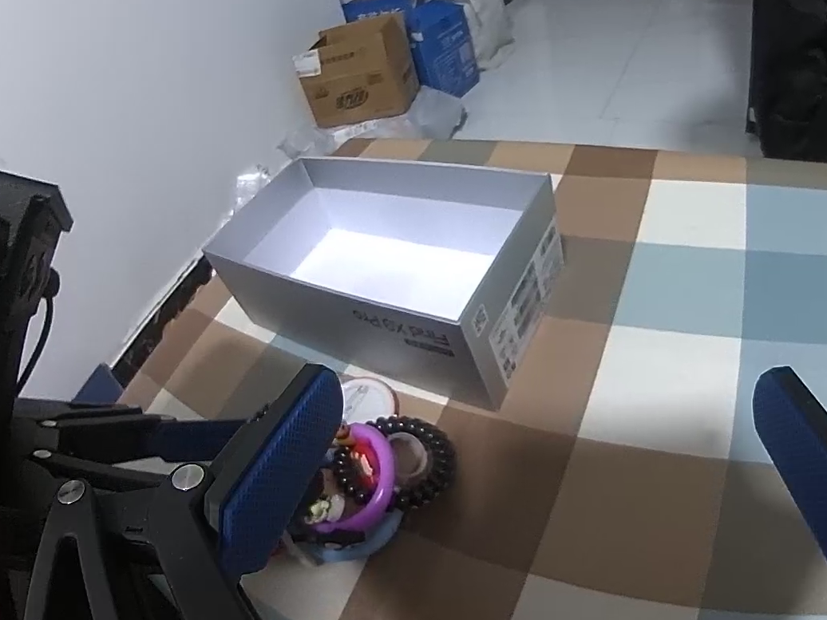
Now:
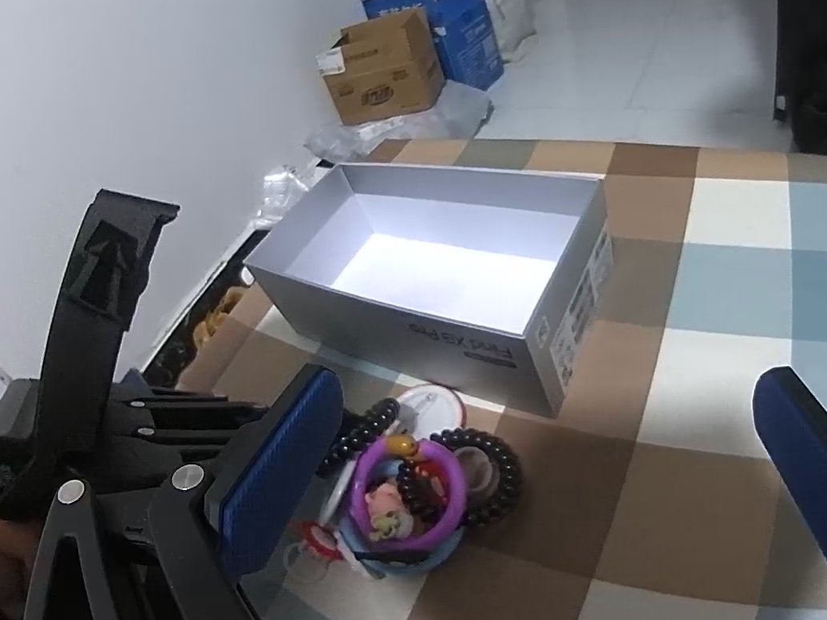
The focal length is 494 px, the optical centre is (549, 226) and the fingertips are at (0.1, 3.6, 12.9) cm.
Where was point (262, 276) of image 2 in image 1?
[220, 264]
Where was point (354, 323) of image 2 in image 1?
[304, 311]
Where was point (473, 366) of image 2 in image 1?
[413, 354]
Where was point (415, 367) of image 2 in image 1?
[359, 355]
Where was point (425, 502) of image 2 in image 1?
[358, 486]
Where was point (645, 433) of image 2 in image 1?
[586, 429]
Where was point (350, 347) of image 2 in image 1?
[301, 336]
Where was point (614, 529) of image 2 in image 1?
[552, 524]
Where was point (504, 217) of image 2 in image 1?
[454, 211]
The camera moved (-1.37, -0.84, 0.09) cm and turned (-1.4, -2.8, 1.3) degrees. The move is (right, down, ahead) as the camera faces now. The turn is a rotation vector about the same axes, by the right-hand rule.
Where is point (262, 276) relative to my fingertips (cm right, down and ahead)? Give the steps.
Same point in image 1: (220, 264)
Lens distortion: significant, but it mostly cancels in the depth
Without the rotation = (220, 264) rotated by (1.4, 2.8, -1.3) degrees = (255, 258)
Parallax in y = 258 - 276 = -18 px
Pixels from centre = 258 - 226 = 32 px
Depth = (focal length * move down - pixels from centre * move ahead) / parallax = (494 * (-0.84) - 32 * 0.09) / (-18) = (-414.96 - 2.88) / (-18) = -417.84 / (-18) = 23.2 cm
Right of the camera: about -15.4 cm
Down from the camera: about 2.7 cm
From the fingertips = (right, down, depth) - fingertips = (-15.4, 2.7, 23.2) - (0.1, 3.6, 12.9) = (-15.5, -0.9, 10.3) cm
Between the fingers? no
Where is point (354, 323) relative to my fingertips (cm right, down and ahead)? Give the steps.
Same point in image 1: (304, 311)
Lens distortion: too large to triangulate
Estimated depth: about 22.0 cm
Right of the camera: about -9.3 cm
Down from the camera: about 4.6 cm
From the fingertips = (right, down, depth) - fingertips = (-9.3, 4.6, 22.0) - (0.1, 3.6, 12.9) = (-9.4, 1.0, 9.1) cm
Between the fingers? no
